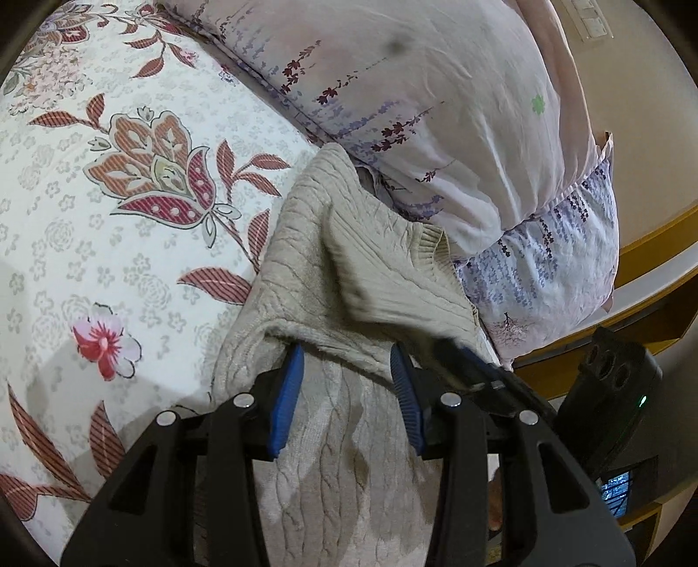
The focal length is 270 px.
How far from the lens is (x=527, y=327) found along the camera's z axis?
446 mm

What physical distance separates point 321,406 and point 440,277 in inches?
9.40

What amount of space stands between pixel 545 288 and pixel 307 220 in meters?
0.440

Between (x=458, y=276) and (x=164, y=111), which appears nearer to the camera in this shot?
(x=164, y=111)

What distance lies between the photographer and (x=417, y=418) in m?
0.073

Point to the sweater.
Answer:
[349, 271]

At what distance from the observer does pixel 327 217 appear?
6.19 inches

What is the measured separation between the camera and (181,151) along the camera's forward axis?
10.2 centimetres

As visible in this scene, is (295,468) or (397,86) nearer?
(295,468)

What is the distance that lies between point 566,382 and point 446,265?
1659mm

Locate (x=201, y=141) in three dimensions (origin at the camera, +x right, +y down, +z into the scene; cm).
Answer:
(-7.8, -7.8, 11.4)

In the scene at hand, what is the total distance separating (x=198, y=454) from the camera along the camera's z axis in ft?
0.203

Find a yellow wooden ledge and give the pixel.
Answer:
(655,253)

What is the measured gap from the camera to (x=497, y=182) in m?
0.235

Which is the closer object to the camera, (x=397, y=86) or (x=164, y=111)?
(x=164, y=111)

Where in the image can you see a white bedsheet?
[109, 244]

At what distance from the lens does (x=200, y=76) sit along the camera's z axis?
0.406ft

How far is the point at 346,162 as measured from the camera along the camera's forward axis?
0.196 m

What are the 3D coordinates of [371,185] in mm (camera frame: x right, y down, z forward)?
(24, -97, 248)

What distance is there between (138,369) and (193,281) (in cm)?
4.1
